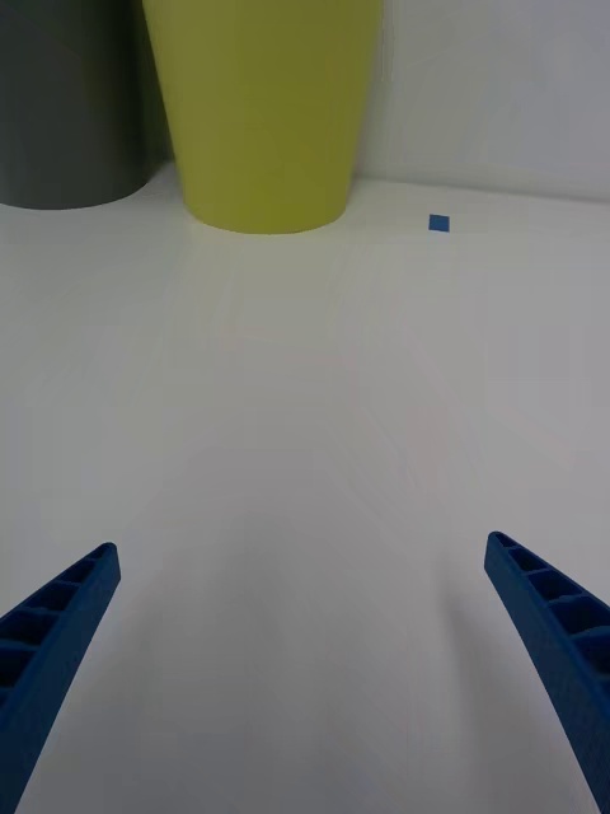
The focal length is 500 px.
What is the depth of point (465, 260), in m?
0.419
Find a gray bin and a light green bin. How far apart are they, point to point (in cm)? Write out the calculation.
Gray bin: pixel (67, 103), depth ≈ 40.2 cm
Light green bin: pixel (262, 108), depth ≈ 36.6 cm
Difference across the image ≈ 16.4 cm
Depth difference = 40.2 − 36.6 = 3.6 cm
Distance = √(difference across the image² + depth difference²) = √(16.4² + 3.6²) = 16.8 cm
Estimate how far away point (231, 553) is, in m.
0.207
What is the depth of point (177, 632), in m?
0.182
